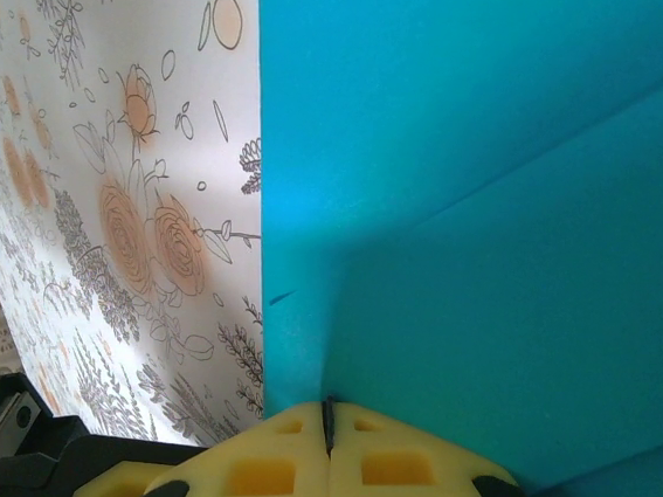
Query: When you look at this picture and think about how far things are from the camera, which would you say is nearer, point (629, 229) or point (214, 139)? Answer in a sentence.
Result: Looking at point (629, 229) and point (214, 139), the camera sits closer to point (629, 229).
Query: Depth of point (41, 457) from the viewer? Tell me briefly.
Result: The depth of point (41, 457) is 4.1 inches.
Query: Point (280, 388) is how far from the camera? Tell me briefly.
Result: The scene depth at point (280, 388) is 4.1 inches.
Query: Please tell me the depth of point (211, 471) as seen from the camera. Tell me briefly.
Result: The distance between the lens and point (211, 471) is 2.5 inches.
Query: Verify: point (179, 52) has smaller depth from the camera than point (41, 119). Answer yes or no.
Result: yes
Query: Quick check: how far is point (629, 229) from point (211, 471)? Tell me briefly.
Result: The Euclidean distance from point (629, 229) to point (211, 471) measures 2.4 inches.
